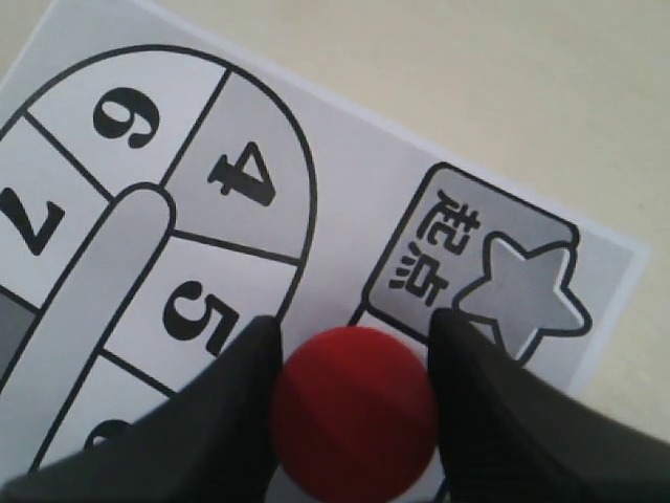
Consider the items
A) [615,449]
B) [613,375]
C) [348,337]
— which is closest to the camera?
[615,449]

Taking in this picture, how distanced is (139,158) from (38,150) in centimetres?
3.5

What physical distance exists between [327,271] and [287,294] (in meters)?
0.014

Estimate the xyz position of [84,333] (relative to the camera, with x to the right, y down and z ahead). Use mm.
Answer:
(-78, 32, 164)

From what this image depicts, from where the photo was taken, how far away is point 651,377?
14.9 cm

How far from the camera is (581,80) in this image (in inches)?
6.48

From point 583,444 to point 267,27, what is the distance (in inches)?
6.15

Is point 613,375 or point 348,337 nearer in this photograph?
point 348,337

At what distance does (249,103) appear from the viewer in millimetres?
171

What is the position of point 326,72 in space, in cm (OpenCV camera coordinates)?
(-0.3, -5.2, 17.1)

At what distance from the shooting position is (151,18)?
179 millimetres

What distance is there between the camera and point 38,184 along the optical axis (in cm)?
17.2

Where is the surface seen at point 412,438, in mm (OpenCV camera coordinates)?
(16, 41, 103)

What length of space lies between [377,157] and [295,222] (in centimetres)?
3.3

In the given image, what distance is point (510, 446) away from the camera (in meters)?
0.067

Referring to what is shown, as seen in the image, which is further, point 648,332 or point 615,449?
point 648,332

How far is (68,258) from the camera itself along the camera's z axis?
168mm

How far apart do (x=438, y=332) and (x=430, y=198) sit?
0.064 m

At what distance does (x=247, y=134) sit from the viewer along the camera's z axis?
0.556ft

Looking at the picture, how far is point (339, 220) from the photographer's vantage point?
0.163 metres

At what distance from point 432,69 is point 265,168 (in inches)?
2.49

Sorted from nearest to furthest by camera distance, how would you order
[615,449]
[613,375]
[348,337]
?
[615,449] < [348,337] < [613,375]
